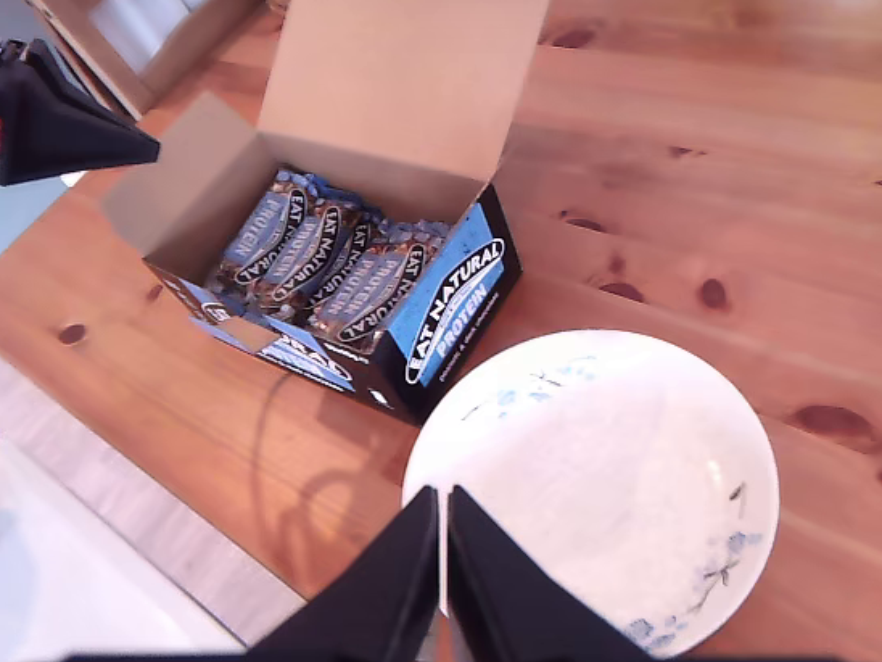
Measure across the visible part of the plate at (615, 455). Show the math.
Real size ~ 19.3 cm
Edge pixels: (414, 447), (775, 522)
Size in the image = sqrt((775 - 414)**2 + (522 - 447)**2) = 369 px
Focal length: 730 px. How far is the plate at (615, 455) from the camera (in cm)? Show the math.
Depth = focal length * real size / size in the image = 730 * 19.3 / 369 = 38.2 cm
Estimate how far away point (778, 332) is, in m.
0.436
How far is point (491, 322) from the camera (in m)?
0.511
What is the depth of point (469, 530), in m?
0.110
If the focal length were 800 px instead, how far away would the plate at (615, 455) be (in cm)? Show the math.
Depth = focal length * real size / size in the image = 800 * 19.3 / 369 = 41.8 cm
